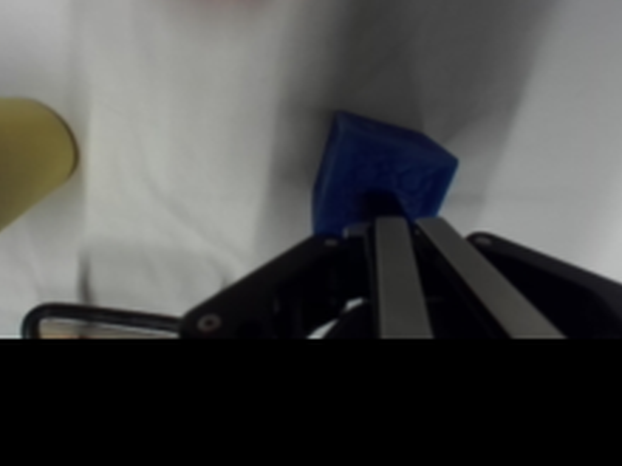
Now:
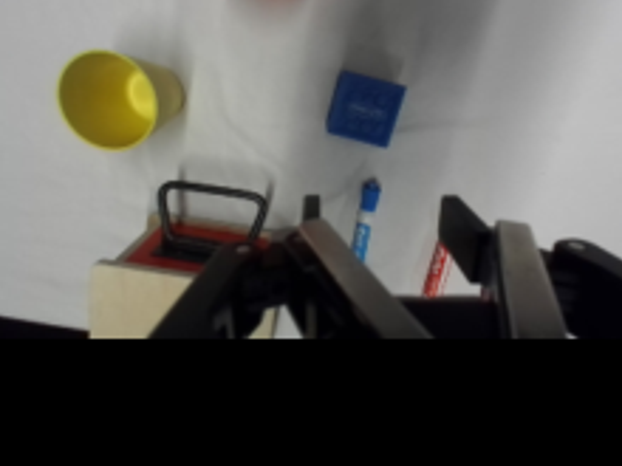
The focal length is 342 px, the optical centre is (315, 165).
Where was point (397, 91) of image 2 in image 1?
[442, 165]
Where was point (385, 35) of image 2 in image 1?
[414, 54]
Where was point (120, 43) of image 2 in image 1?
out of view
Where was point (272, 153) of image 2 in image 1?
[228, 239]
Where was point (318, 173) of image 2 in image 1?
hidden
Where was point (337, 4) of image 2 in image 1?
[333, 0]
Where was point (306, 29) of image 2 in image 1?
[279, 43]
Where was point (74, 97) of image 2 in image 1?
out of view
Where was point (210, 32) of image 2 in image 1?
[115, 46]
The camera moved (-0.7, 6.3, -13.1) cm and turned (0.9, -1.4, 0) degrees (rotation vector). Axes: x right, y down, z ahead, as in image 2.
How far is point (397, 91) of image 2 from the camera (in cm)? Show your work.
In image 1: (442, 165)
Lens distortion: small
Corrected for the turn = (442, 165) rotated by (-0.9, 1.4, 0) degrees = (452, 170)
Shift in y = 170 - 91 = 79 px
Pixels from centre = 170 - 165 = 5 px
Depth = (focal length * move down - pixels from centre * move ahead) / shift = (342 * 6.3 - 5 * (-13.1)) / 79 = (2154.6 - (-65.5)) / 79 = 2220.1 / 79 = 28.1 cm
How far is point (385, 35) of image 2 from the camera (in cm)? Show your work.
In image 1: (414, 54)
Lens distortion: small
Corrected for the turn = (414, 54) rotated by (-0.9, 1.4, 0) degrees = (423, 59)
Shift in x = 423 - 385 = 38 px
Pixels from centre = 423 - 315 = 108 px
Depth = (focal length * move right - pixels from centre * move ahead) / shift = (342 * (-0.7) - 108 * (-13.1)) / 38 = (-239.4 - (-1414.8)) / 38 = 1175.4 / 38 = 30.9 cm
